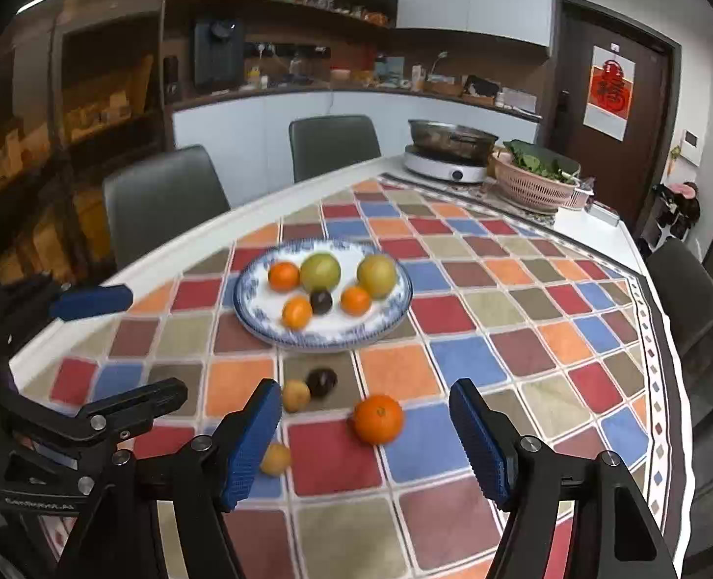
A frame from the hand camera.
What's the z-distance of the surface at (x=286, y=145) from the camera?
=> around 118.9 cm
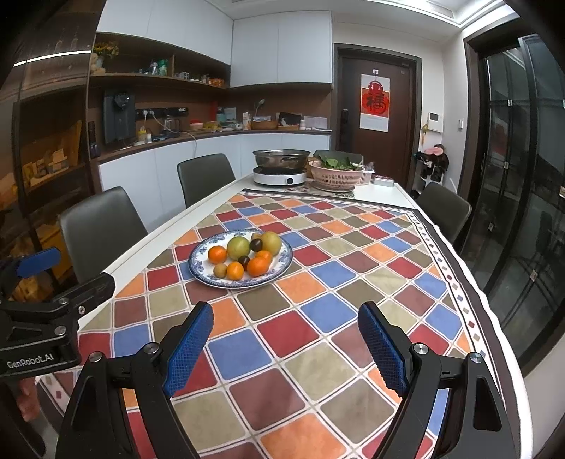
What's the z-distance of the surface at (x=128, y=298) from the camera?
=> around 32.5 cm
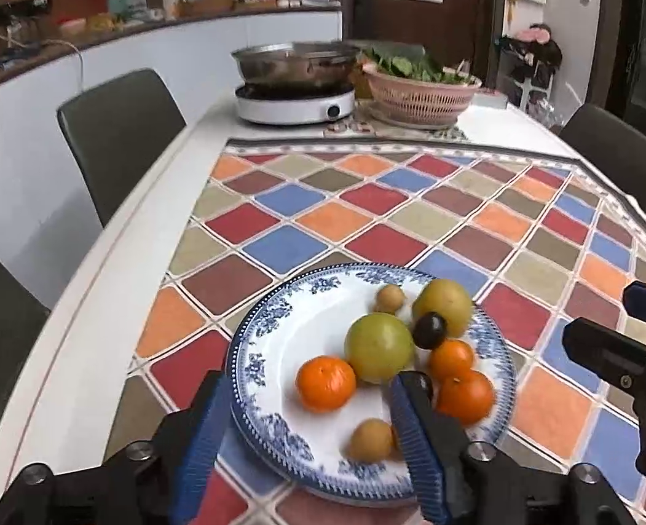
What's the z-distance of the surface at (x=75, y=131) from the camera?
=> around 58.9 cm
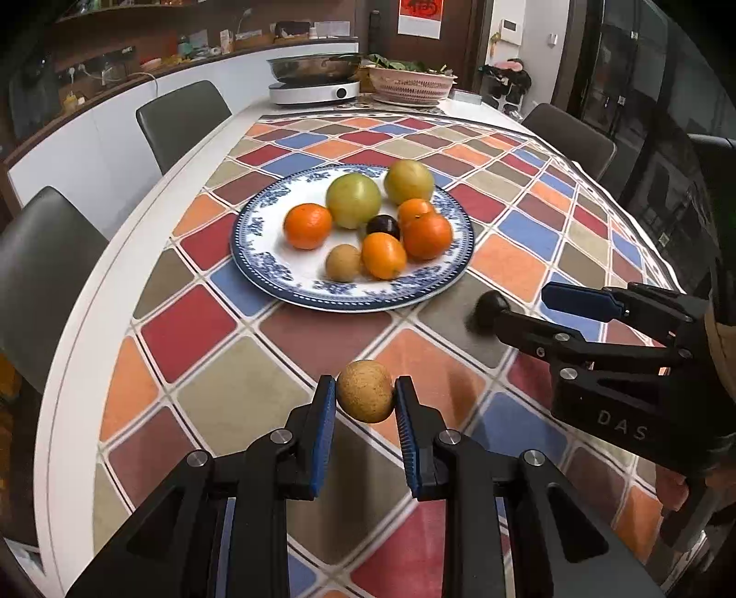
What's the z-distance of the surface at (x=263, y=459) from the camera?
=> around 6.6 cm
